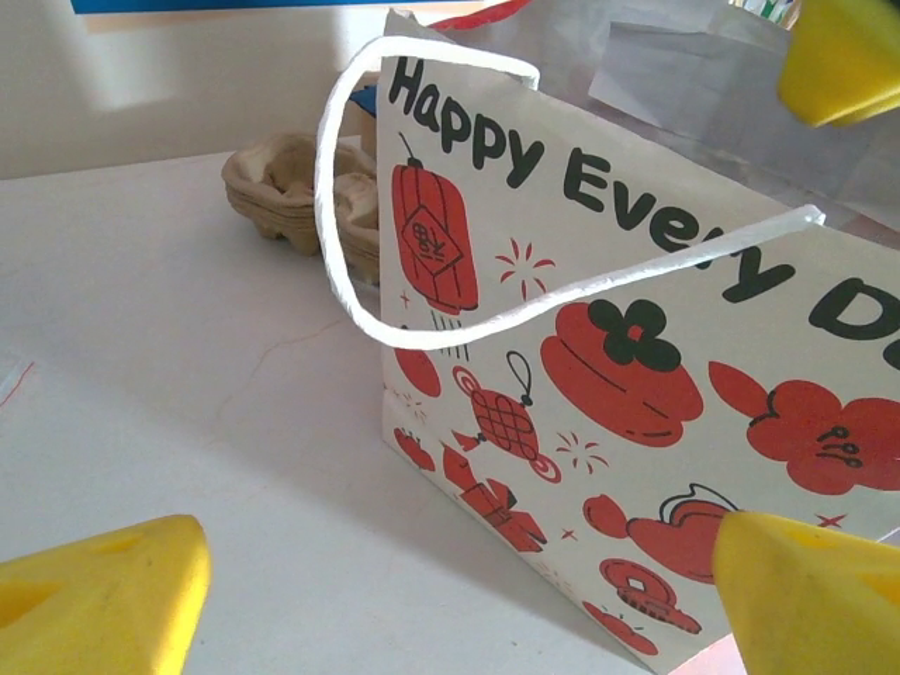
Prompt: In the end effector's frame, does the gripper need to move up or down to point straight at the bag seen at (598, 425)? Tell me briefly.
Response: It's down.

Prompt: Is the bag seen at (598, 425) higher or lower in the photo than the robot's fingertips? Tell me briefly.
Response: In the photo, the bag seen at (598, 425) appears higher than the robot's fingertips.

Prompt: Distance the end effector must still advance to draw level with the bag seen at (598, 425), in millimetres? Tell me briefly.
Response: 100 millimeters from the fingertips.

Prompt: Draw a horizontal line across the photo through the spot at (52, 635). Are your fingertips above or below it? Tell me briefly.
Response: The fingertips appear above the spot at (52, 635) in the photo.

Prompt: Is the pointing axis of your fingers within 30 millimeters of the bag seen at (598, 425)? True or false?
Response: False

